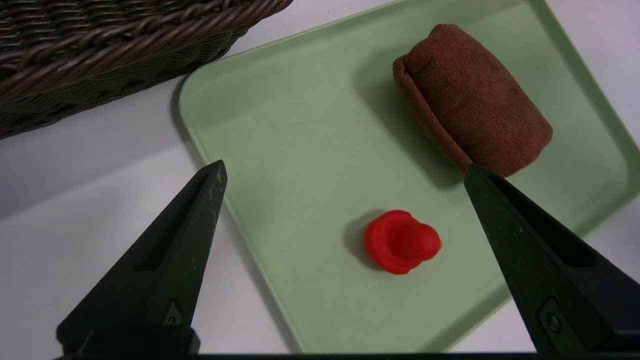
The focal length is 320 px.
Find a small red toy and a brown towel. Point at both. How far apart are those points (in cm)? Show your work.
Small red toy: at (403, 243), depth ≈ 22.3 cm
Brown towel: at (481, 119), depth ≈ 23.0 cm
Gap in the image plane ≈ 10.5 cm
Depth gap = 23.0 − 22.3 = 0.7 cm
Distance = √(gap in the image plane² + depth gap²) = √(10.5² + 0.7²) = 10.5 cm
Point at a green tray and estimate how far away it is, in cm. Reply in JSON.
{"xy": [294, 110], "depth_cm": 25.8}
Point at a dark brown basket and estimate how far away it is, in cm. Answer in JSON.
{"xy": [90, 50], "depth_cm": 13.7}
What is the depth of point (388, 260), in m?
0.23
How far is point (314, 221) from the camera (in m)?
0.24
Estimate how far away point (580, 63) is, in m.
0.33
